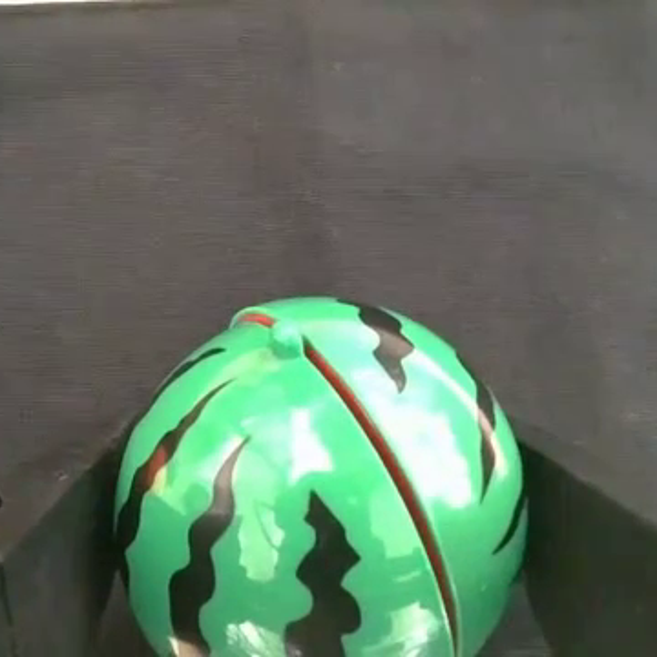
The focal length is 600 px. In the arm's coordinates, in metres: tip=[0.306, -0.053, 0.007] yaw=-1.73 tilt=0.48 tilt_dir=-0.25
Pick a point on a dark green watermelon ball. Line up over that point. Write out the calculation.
Dark green watermelon ball: at (318, 479)
Where the gripper would land: (321, 434)
Gap right in the picture ≈ -0.006 m
Gap up in the picture ≈ -0.003 m
Picture right, in the arm's axes = (cos(yaw), sin(yaw)) = (cos(-1.73), sin(-1.73)) = (-0.159, -0.987)
Picture up, in the arm's axes = (-sin(yaw), cos(yaw)) = (0.987, -0.159)
Move = gap right × picture right + gap up × picture up = -0.006 × (-0.159, -0.987) + (-0.003) × (0.987, -0.159) = (-0.002, 0.006) m
Target = tip + move = (0.306, -0.053) + (-0.002, 0.006) = (0.304, -0.047) m
Length of the move = √((-0.002)² + 0.006²) = 0.006 m
Lined up already (within 0.02 m)? 0.006 < 0.02, so yes
